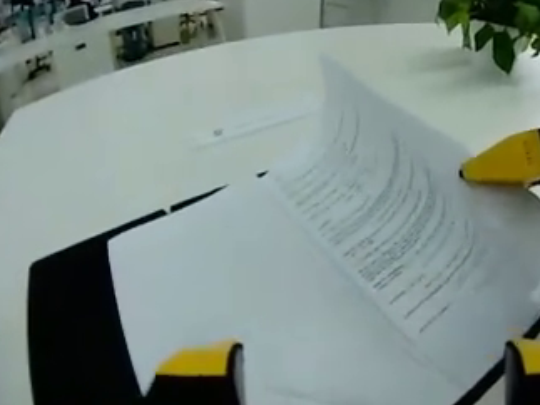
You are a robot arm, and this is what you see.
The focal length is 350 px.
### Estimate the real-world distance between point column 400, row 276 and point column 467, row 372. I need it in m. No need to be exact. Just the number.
0.10

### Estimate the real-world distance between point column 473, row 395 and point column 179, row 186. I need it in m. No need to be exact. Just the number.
0.37

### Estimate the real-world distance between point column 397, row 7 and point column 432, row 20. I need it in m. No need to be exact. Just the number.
0.40

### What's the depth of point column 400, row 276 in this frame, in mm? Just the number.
263

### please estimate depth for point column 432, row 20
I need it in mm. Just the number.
2368

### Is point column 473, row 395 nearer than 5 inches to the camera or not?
No

